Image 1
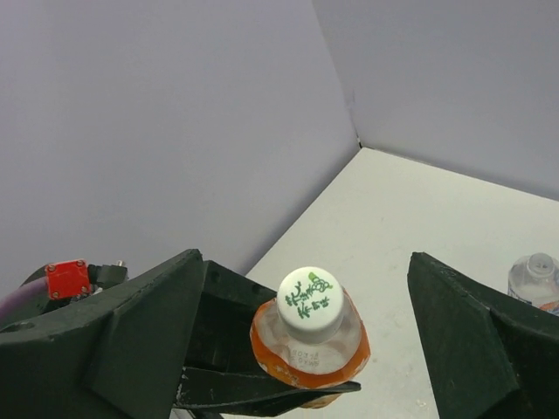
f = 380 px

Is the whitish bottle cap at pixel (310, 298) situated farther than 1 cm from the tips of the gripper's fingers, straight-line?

yes

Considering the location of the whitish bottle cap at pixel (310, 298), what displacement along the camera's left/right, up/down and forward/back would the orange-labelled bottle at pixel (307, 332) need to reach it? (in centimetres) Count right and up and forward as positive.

(+0.1, +1.4, +0.2)

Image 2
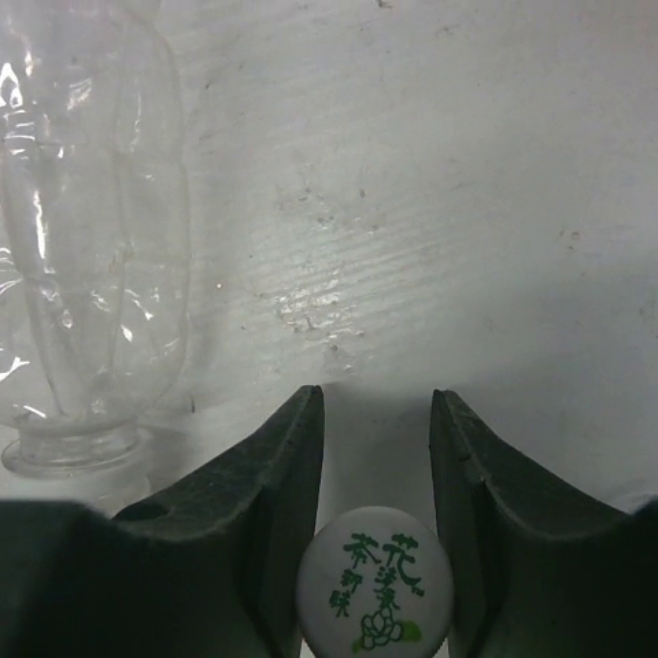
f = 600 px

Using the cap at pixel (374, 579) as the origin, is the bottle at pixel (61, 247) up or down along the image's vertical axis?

up

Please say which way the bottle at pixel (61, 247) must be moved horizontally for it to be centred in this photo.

right

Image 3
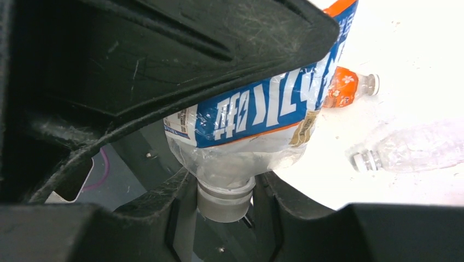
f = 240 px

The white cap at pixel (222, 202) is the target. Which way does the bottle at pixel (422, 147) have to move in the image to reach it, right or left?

left

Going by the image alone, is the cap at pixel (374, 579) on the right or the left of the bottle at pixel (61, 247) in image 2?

right

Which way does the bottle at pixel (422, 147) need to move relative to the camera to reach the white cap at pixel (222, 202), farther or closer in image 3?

closer

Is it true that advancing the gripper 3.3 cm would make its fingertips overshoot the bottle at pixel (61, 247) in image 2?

yes

